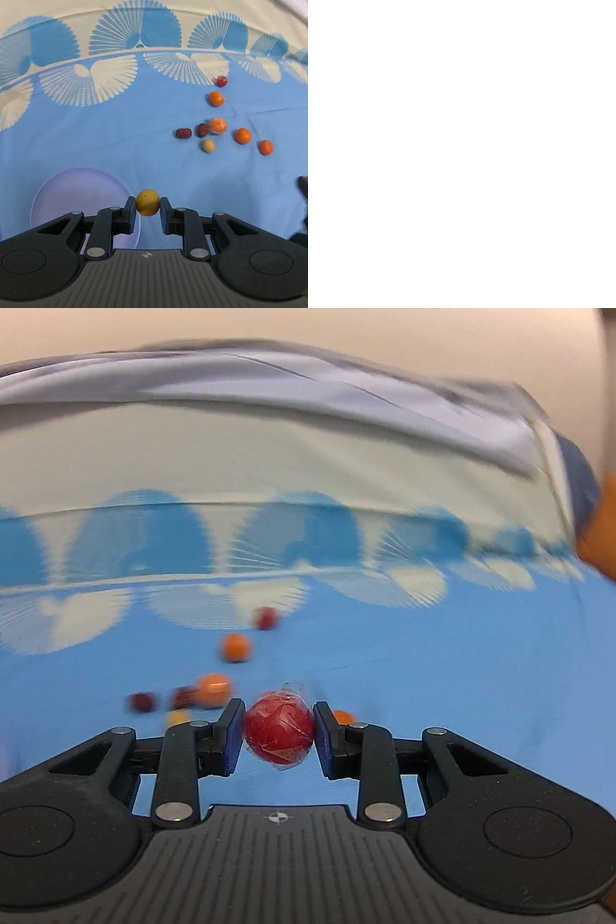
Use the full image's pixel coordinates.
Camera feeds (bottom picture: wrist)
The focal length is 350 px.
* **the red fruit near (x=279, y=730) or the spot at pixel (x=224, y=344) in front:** the red fruit near (x=279, y=730)
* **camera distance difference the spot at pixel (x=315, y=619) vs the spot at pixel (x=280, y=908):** 50 centimeters
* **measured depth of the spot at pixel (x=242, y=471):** 58 centimeters
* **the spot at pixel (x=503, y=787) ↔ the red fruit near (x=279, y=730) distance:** 8 centimeters
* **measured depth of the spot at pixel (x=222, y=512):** 59 centimeters
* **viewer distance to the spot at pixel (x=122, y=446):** 49 centimeters
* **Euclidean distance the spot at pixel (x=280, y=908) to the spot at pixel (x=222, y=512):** 62 centimeters
